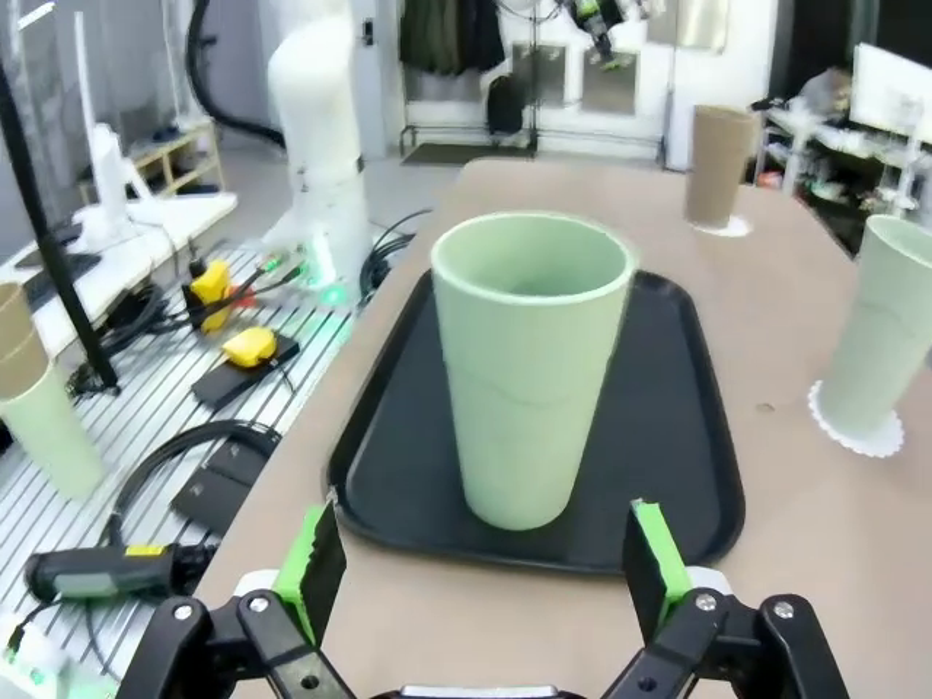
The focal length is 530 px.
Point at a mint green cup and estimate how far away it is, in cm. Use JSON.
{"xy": [542, 328], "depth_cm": 19.8}
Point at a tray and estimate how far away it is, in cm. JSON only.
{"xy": [658, 444], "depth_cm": 34.5}
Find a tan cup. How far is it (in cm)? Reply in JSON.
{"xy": [723, 131], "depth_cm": 55.0}
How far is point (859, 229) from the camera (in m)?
2.348
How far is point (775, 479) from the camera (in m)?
0.314
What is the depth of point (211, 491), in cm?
48.5
